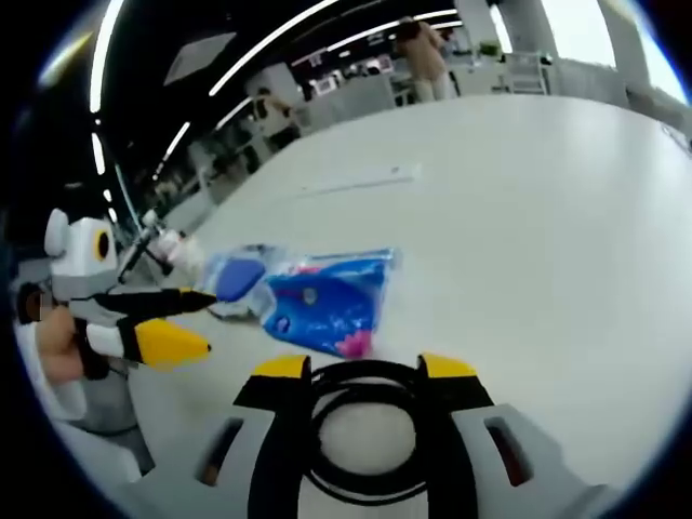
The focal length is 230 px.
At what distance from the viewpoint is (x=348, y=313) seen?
19.1 centimetres

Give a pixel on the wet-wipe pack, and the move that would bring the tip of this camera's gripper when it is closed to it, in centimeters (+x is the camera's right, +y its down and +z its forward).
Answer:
[233, 279], offset (-19.7, -1.6, 17.6)

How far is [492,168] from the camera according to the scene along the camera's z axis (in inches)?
10.64

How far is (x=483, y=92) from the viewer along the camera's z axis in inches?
78.45

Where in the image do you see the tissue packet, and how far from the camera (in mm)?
(324,303), 207 mm

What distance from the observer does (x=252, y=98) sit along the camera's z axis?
11.349ft

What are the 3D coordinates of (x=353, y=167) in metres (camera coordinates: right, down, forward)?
(-0.011, -0.175, 0.444)

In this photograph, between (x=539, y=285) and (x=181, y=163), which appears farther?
(x=181, y=163)

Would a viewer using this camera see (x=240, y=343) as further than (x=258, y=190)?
No

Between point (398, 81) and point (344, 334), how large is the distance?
3043 millimetres

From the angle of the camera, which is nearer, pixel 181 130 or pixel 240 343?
pixel 240 343

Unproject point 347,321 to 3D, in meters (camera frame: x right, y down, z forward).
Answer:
(-0.009, 0.058, 0.187)

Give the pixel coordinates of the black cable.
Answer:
(362, 433)

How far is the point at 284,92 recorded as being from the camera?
10.677 feet

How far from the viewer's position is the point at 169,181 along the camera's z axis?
3300mm

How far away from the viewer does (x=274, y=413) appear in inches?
2.17

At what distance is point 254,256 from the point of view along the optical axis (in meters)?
0.327

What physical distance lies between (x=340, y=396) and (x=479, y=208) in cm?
23.1

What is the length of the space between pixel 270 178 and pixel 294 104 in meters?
2.812

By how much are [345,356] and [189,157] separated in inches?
206.89
